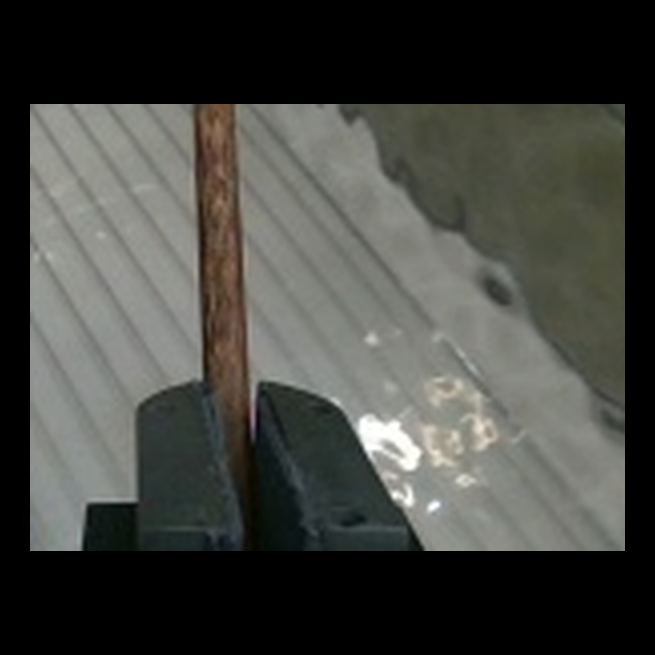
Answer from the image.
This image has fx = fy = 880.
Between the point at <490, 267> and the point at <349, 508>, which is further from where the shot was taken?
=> point at <490, 267>
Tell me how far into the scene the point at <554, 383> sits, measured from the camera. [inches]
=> 8.0
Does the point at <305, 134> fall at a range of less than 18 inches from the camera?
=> Yep.
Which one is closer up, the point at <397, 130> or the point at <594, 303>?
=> point at <594, 303>
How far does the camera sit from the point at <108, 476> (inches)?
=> 7.1
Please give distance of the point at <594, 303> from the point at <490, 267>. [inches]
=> 1.1
